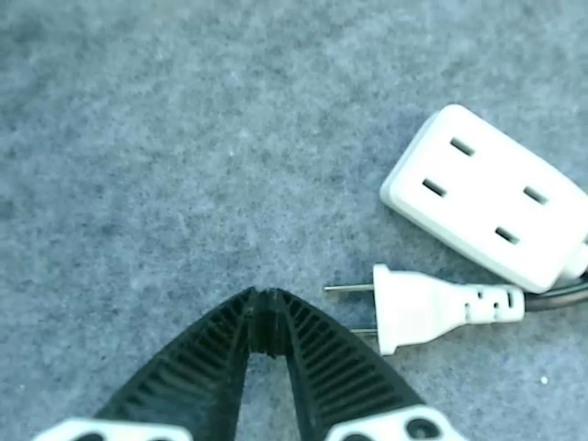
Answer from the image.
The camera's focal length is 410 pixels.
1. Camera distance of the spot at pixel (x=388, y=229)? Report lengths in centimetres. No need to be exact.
12
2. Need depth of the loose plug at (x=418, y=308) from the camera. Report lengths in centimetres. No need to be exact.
11
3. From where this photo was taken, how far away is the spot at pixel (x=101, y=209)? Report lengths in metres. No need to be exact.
0.13
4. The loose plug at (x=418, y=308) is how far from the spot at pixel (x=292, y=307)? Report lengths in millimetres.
33
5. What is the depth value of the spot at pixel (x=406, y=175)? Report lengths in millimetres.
103
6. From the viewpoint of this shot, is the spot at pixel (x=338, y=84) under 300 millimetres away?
yes
